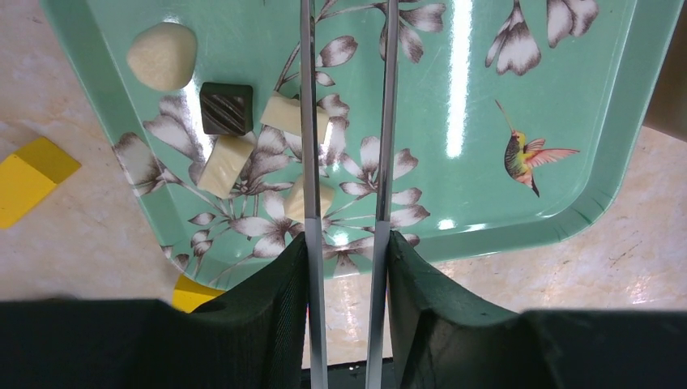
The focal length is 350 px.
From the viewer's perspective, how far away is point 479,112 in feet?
0.700

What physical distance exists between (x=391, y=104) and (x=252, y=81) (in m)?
0.095

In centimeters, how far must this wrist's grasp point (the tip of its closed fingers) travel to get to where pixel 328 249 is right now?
11.2

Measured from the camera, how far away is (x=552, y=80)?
0.681 feet

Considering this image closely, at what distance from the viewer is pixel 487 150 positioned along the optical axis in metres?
0.227

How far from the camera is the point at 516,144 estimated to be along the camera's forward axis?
22.8 centimetres

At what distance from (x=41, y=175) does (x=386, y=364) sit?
1.004 ft

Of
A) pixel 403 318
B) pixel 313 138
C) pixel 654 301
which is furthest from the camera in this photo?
pixel 654 301

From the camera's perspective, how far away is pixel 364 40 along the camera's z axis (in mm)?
187

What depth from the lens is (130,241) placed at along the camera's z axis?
0.243m

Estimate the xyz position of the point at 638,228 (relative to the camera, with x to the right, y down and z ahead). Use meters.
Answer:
(0.235, 0.028, 0.281)

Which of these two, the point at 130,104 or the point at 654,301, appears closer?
the point at 130,104

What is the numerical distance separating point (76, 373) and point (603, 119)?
27.8 cm

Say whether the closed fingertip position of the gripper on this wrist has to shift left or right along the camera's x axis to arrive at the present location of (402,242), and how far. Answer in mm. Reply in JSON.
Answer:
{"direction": "right", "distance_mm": 20}

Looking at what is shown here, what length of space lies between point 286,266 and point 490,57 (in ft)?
0.551

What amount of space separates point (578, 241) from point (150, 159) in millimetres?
319

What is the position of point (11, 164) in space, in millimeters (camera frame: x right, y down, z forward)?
(-178, -16, 183)

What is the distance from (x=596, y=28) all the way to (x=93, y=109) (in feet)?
0.904

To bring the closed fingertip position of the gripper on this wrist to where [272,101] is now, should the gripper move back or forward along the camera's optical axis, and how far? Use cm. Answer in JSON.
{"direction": "forward", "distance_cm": 3.2}

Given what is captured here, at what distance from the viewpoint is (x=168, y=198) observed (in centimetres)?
22.3

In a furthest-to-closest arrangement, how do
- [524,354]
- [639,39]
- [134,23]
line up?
[639,39], [134,23], [524,354]

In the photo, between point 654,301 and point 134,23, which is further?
point 654,301

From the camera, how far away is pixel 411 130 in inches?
8.49

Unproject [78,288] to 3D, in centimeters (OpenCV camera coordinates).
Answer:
(-20.4, 7.0, 26.0)

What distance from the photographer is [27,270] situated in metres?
0.247

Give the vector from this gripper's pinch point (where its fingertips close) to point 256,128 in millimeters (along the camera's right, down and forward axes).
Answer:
(-55, -58, 57)

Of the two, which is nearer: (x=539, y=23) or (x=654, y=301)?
(x=539, y=23)
